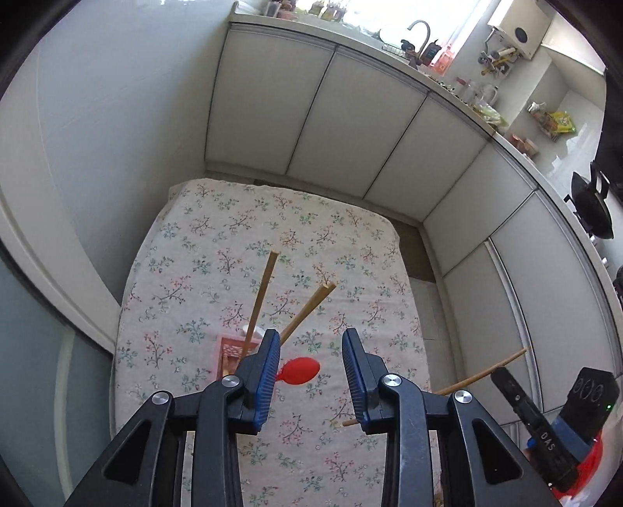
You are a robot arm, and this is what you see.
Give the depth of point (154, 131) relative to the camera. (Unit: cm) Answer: About 43.1cm.
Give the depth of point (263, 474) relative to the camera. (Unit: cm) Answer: About 26.7cm.
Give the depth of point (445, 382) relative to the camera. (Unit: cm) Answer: About 84.4cm.
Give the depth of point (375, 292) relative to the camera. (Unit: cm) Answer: About 53.8cm.
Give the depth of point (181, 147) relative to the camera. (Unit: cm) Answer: About 64.8cm.
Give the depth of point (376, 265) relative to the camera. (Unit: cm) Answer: About 58.5cm.
